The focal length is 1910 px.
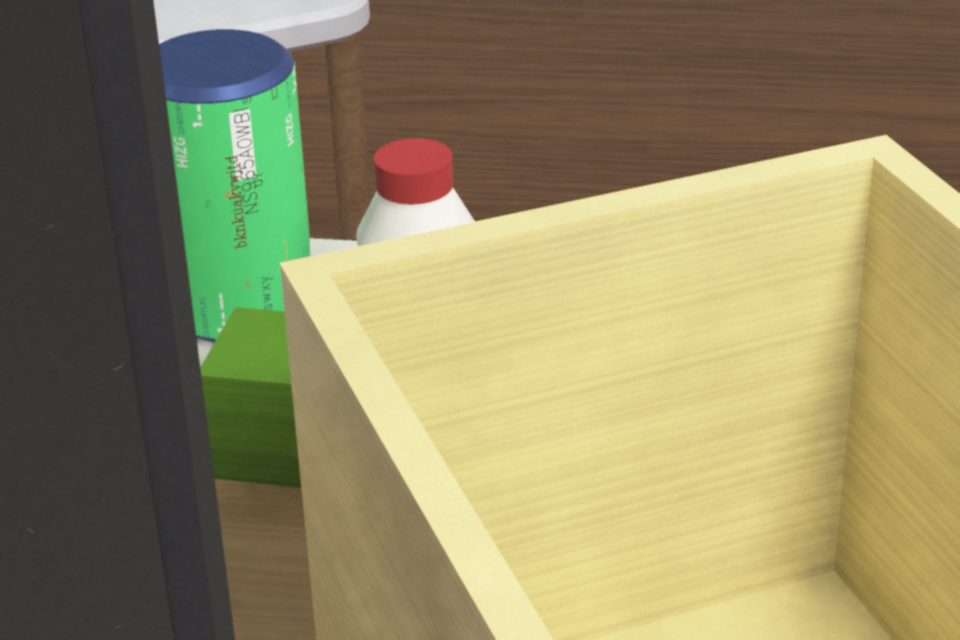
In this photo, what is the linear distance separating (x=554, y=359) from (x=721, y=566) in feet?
0.394

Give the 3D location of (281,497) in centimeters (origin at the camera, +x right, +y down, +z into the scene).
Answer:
(-7.6, 6.8, 73.6)

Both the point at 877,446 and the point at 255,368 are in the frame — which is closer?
the point at 877,446

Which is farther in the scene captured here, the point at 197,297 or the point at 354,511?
the point at 197,297

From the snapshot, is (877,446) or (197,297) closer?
(877,446)

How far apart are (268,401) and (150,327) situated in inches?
15.15

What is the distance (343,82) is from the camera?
1564 millimetres

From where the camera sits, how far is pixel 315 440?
21.96 inches

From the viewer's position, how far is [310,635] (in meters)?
0.669

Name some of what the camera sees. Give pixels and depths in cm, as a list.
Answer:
- can [235, 168]: 78.1 cm

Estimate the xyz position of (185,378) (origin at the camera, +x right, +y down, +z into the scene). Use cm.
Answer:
(-5.3, 1.1, 34.4)

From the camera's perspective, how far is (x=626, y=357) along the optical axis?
60.1cm

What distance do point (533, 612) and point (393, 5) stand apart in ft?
7.614

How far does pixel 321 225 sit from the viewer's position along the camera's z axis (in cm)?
216.2

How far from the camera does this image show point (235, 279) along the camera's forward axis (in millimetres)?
808

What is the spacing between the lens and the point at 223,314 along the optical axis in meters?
0.817

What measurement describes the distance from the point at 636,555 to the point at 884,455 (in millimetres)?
89

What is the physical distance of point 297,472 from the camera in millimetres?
736
